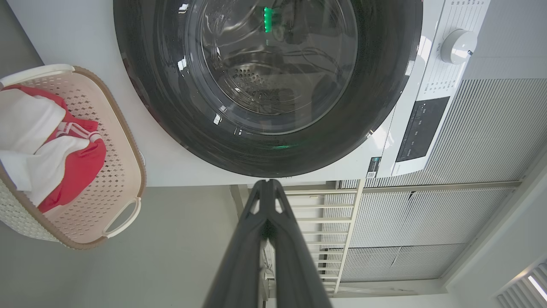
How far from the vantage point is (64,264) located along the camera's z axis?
1.392ft

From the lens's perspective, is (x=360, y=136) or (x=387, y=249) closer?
(x=360, y=136)

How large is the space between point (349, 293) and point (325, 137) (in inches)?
113.96

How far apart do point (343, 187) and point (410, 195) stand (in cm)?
62.2

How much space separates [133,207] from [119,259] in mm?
176

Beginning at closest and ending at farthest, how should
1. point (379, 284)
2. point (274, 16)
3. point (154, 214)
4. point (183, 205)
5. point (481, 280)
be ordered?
point (274, 16) < point (154, 214) < point (183, 205) < point (481, 280) < point (379, 284)

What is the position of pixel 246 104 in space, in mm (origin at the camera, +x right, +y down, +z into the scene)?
(-61, -130, 441)

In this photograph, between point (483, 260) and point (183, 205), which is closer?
point (183, 205)

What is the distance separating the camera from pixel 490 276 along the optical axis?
6.167 feet

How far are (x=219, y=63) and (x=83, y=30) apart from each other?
238mm

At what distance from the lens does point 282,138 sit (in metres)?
0.444

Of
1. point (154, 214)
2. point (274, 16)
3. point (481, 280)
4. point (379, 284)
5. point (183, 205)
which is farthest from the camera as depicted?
point (379, 284)

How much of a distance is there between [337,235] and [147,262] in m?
1.844

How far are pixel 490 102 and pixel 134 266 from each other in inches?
83.96

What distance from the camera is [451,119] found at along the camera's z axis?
140.2cm

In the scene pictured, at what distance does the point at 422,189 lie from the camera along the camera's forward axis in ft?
5.912

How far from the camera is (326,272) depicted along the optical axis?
2.494 m

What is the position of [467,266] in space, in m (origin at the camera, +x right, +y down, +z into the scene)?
(2.088, 1.087, 2.171)

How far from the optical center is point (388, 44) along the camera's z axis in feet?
1.053

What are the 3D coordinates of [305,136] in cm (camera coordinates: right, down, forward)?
(6.4, -6.1, 43.5)

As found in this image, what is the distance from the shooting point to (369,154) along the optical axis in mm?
484

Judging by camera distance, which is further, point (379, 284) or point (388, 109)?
point (379, 284)

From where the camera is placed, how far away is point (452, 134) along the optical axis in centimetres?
148.3
